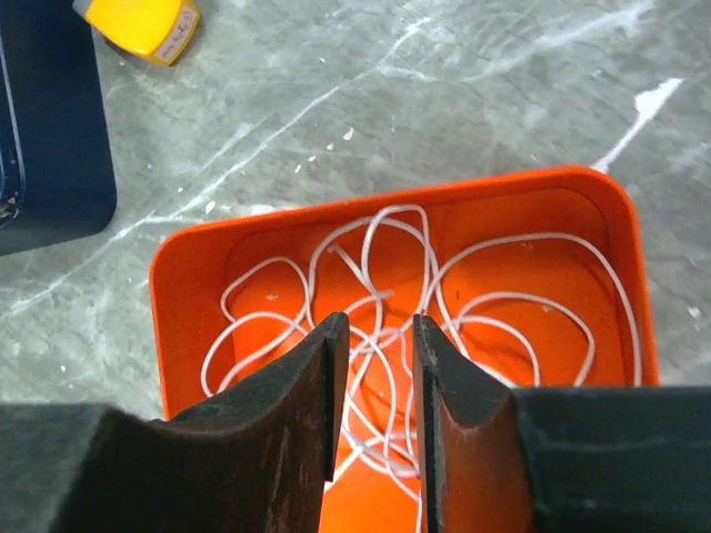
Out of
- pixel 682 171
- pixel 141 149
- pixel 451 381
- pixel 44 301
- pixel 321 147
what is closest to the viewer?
pixel 451 381

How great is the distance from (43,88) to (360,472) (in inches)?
9.39

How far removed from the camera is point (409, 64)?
0.737ft

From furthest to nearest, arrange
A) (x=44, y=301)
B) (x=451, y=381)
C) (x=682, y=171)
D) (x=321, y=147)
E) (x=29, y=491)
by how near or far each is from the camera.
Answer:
(x=44, y=301), (x=321, y=147), (x=682, y=171), (x=451, y=381), (x=29, y=491)

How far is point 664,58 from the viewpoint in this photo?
0.19m

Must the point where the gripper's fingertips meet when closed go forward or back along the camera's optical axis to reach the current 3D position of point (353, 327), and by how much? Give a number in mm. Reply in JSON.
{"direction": "forward", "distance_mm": 80}

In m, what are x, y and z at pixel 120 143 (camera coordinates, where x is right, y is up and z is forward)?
(-0.127, 0.067, 0.273)

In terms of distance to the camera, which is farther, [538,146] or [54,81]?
[54,81]

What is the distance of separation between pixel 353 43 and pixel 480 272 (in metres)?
0.13

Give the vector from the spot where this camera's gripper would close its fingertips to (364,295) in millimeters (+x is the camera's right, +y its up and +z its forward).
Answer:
(-3, 4, 82)

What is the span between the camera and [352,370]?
233 mm

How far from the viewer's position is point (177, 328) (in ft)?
0.69

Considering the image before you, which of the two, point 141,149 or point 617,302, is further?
point 141,149

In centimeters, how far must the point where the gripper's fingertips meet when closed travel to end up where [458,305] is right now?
7.9

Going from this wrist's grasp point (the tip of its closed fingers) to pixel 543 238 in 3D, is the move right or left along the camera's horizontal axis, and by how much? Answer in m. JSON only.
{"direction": "right", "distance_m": 0.074}

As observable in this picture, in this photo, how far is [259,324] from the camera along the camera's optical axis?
0.812ft

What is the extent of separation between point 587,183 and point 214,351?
178mm

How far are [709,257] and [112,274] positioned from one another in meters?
0.29

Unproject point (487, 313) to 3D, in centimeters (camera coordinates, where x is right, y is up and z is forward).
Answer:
(6.0, -2.1, 21.4)

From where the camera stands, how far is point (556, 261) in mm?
205

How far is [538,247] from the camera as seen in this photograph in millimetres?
207

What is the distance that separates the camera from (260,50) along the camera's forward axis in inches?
9.73

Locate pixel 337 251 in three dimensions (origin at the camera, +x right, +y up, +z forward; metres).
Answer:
(-0.008, 0.007, 0.232)

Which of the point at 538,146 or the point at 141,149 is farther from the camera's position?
the point at 141,149

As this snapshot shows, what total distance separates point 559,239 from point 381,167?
88 mm

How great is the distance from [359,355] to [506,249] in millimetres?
85

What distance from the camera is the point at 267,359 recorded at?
24.7 centimetres
